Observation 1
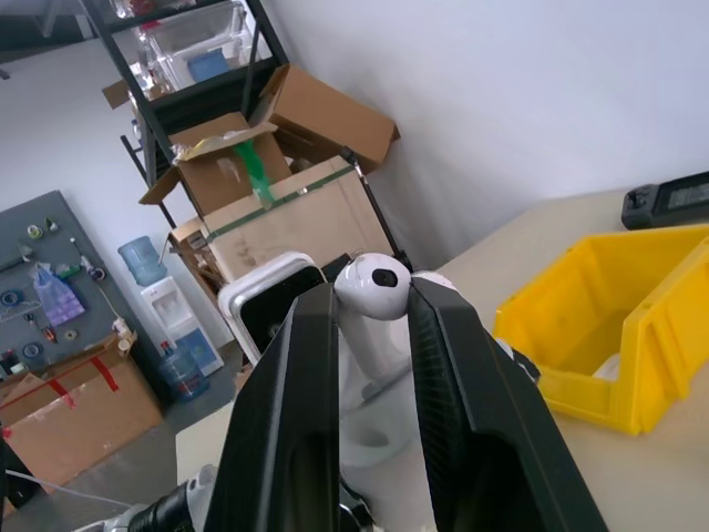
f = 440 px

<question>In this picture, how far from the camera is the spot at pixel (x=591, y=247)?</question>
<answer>Somewhere near 43.8 cm.</answer>
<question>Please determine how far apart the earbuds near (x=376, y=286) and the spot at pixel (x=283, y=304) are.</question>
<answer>Just about 11.2 cm.</answer>
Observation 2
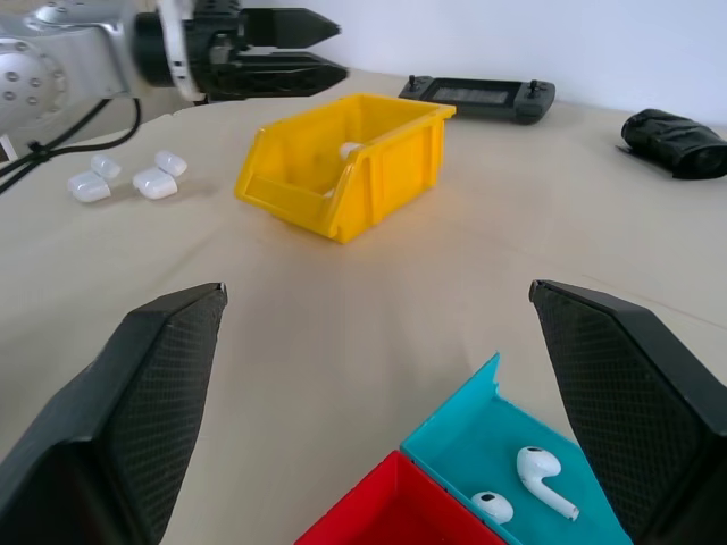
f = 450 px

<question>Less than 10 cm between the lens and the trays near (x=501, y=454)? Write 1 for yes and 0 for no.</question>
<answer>0</answer>
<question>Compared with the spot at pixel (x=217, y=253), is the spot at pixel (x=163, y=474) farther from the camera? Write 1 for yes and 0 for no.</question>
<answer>0</answer>
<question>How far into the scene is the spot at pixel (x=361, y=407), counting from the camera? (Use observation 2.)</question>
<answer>24.2 cm.</answer>
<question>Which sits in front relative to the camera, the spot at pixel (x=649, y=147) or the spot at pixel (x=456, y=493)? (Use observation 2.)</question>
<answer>Should be the spot at pixel (x=456, y=493).</answer>
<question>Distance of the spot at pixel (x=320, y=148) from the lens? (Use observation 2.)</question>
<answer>The camera is 47.5 cm from the spot at pixel (x=320, y=148).</answer>
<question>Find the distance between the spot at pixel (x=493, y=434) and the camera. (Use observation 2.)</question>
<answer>21.5 cm from the camera.</answer>
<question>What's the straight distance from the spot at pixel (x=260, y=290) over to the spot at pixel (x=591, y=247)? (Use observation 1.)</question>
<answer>approx 37.4 cm</answer>
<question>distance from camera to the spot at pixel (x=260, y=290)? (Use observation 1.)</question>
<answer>Its depth is about 19.9 cm.</answer>
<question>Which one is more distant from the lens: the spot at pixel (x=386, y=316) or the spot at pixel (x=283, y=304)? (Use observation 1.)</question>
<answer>I think the spot at pixel (x=283, y=304).</answer>
